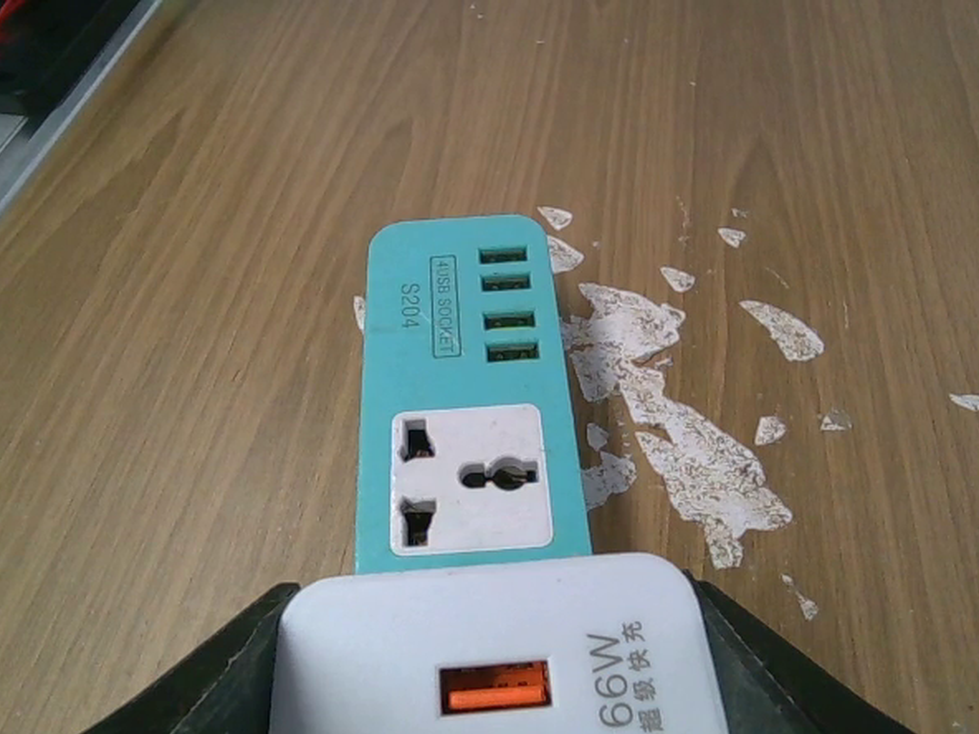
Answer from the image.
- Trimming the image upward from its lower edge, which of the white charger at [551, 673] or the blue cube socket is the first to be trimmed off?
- The white charger.
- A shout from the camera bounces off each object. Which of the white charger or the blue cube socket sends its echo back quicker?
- The white charger.
